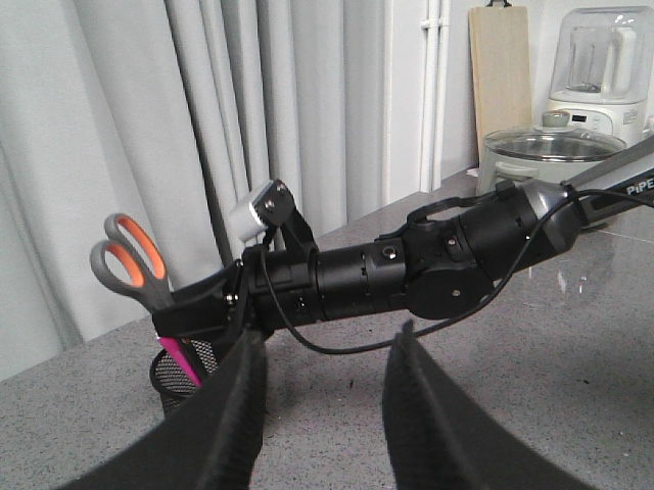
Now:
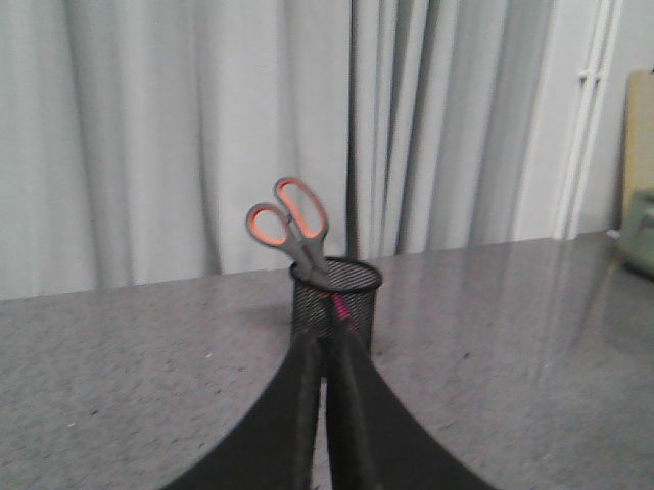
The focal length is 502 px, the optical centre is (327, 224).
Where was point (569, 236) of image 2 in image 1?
[435, 185]
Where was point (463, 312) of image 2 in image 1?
[347, 321]
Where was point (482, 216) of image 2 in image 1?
[354, 189]
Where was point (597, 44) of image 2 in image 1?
out of view
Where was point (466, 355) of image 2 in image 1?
[355, 382]
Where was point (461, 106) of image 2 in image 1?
[310, 86]
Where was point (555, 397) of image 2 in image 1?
hidden
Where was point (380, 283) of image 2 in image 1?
hidden
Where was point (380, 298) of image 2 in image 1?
hidden
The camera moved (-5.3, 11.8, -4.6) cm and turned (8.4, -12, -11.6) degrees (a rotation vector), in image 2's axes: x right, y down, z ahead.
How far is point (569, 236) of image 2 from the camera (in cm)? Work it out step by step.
Match in image 1: (435, 185)
Lens distortion: small
Without the rotation = (435, 185) rotated by (-8.4, 12, 11.6) degrees = (550, 294)
Disparity in y = 294 − 236 = 58 px
Pixels from centre = 294 − 224 = 70 px
Depth = (focal length × move down − pixels from centre × move ahead) ÷ disparity = (502 × 11.8 − 70 × (-4.6)) ÷ 58 = (5923.6 − (-322)) ÷ 58 = 6245.6 ÷ 58 = 107.7 cm
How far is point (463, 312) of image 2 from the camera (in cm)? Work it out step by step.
Match in image 1: (347, 321)
Lens distortion: small
Without the rotation = (347, 321) rotated by (-8.4, 12, 11.6) degrees = (428, 417)
Disparity in y = 417 − 312 = 105 px
Pixels from centre = 417 − 224 = 193 px
Depth = (focal length × move down − pixels from centre × move ahead) ÷ disparity = (502 × 11.8 − 193 × (-4.6)) ÷ 105 = (5923.6 − (-887.8)) ÷ 105 = 6811.4 ÷ 105 = 64.9 cm
